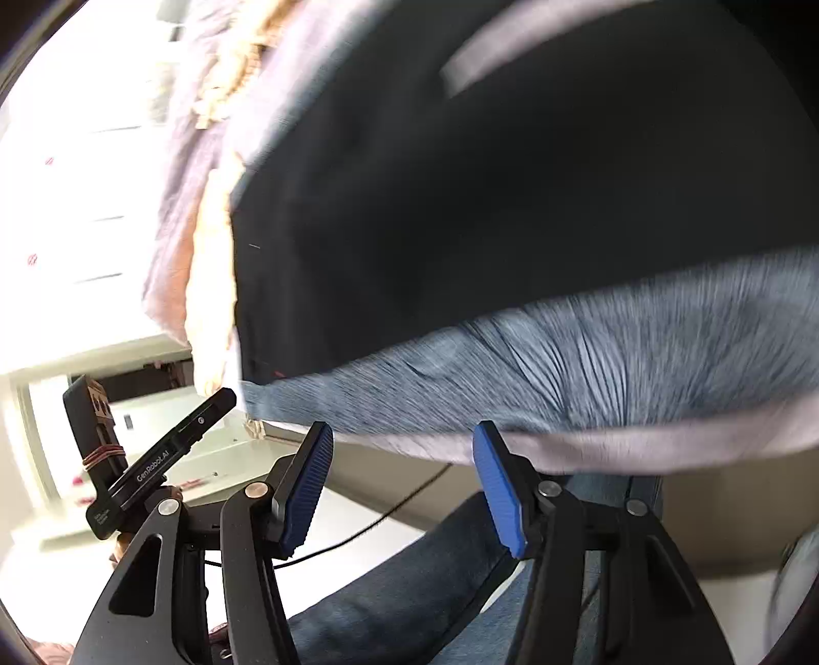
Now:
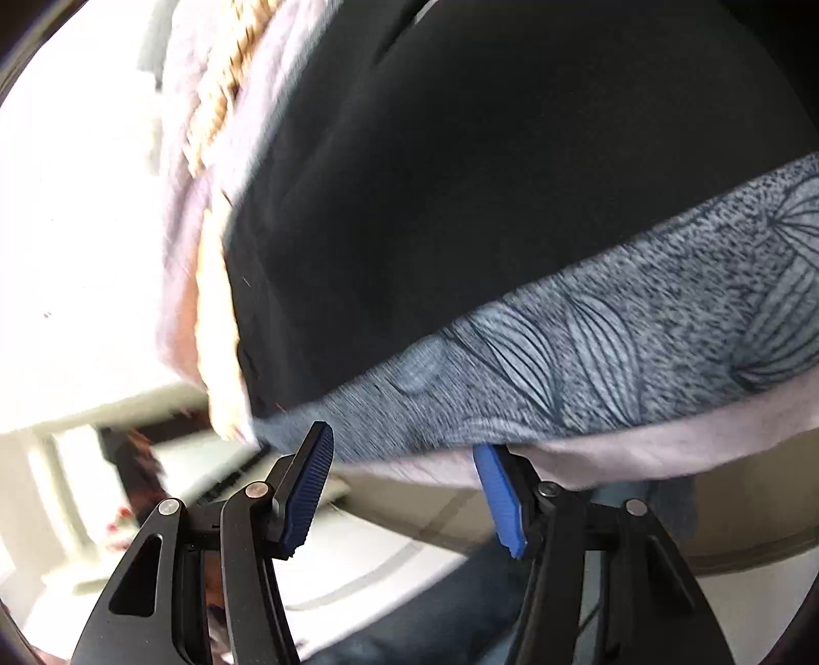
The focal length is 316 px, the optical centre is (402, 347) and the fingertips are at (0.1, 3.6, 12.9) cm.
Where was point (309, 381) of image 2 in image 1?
[318, 351]
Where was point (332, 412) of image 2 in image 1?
[340, 384]
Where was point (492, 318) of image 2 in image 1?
[514, 323]
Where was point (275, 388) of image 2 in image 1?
[275, 354]
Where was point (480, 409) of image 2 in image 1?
[503, 400]
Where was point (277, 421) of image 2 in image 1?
[274, 388]
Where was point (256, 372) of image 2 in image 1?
[254, 336]
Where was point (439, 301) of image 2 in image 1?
[465, 299]
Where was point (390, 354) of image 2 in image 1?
[409, 338]
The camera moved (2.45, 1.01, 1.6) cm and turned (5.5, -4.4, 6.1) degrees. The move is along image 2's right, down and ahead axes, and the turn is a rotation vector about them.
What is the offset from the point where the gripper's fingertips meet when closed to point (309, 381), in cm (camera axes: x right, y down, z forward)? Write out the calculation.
Same point in image 1: (318, 351)
Lens distortion: small
With the camera's turn undone = (318, 351) rotated by (-5.5, 4.4, -6.1) degrees = (345, 389)
Parallax in x = 345 - 309 = 36 px
Pixels from centre = 345 - 402 = -57 px
Depth = (focal length × move right - pixels from centre × move ahead) / parallax = (316 × 2.45 - (-57) × 1.6) / 36 = (774.2 - (-91.2)) / 36 = 865.4 / 36 = 24.0 cm
Right of the camera ≈ -7.3 cm
Down from the camera ≈ 2.7 cm
Offset = (right, down, depth) - fingertips = (-7.3, 2.7, 24.0) - (0.1, 3.6, 12.9) = (-7.4, -0.9, 11.1) cm
Would closing now pinch that exact spot? no
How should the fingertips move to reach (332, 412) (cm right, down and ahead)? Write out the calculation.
Same point in image 1: (340, 384)
Lens distortion: small
With the camera's turn undone = (340, 384) rotated by (-5.5, 4.4, -6.1) degrees = (370, 420)
Parallax in x = 370 - 332 = 38 px
Pixels from centre = 370 - 402 = -32 px
Depth = (focal length × move right - pixels from centre × move ahead) / parallax = (316 × 2.45 - (-32) × 1.6) / 38 = (774.2 - (-51.2)) / 38 = 825.4 / 38 = 21.7 cm
Right of the camera ≈ -5.0 cm
Down from the camera ≈ 4.6 cm
Offset = (right, down, depth) - fingertips = (-5.0, 4.6, 21.7) - (0.1, 3.6, 12.9) = (-5.1, 1.0, 8.8) cm
Would closing now pinch that exact spot? no
